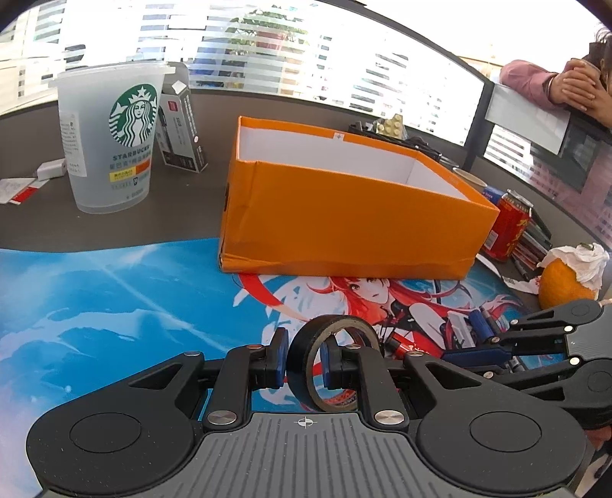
Measured from the camera, the farther of the red can at <507, 226> and the partition at <542, 166> is the partition.
The red can at <507, 226> and the open orange box at <344, 230> are 13 inches apart.
Looking through the camera, the open orange box at <344, 230> is about 9 inches away.
The picture puts the black tape roll at <344, 324> at a depth of 5 inches.
In the real scene, the black tape roll at <344, 324> and the black carton at <182, 130> are separated by 14 inches, point to point.
The camera is separated from the black carton at <182, 130> by 13 inches.
